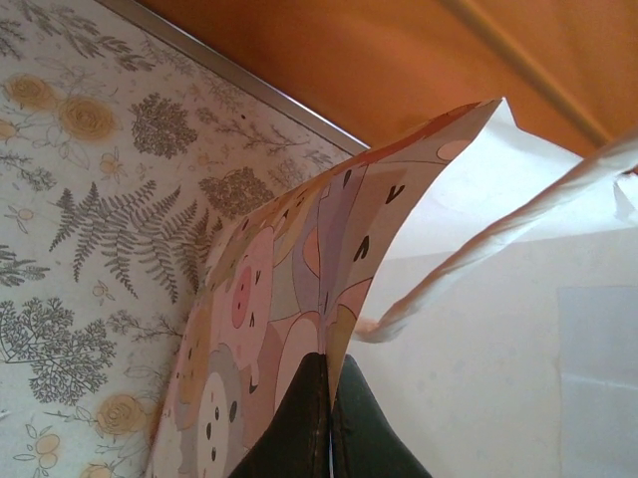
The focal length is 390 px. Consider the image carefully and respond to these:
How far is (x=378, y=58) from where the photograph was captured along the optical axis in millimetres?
398

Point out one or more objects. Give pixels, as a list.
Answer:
- loop handle (469, 264)

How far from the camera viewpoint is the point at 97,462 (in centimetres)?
26.2

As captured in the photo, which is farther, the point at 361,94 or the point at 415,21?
the point at 361,94

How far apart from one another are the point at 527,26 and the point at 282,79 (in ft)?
0.816

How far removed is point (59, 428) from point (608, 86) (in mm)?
547

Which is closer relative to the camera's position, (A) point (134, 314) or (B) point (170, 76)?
(A) point (134, 314)

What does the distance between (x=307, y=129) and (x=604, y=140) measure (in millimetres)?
341

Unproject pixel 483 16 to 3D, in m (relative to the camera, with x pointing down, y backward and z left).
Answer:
(-0.196, -0.340, -0.145)

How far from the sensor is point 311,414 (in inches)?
2.53

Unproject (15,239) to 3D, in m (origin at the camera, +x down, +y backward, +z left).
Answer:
(0.001, -0.268, 0.212)

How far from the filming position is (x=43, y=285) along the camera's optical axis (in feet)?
0.885

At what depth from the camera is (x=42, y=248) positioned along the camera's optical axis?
0.901 ft

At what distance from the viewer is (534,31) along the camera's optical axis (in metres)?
0.344

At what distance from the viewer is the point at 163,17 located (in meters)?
0.393

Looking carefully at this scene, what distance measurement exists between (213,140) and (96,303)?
178mm

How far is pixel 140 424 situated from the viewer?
0.282 metres

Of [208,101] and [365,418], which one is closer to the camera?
[365,418]
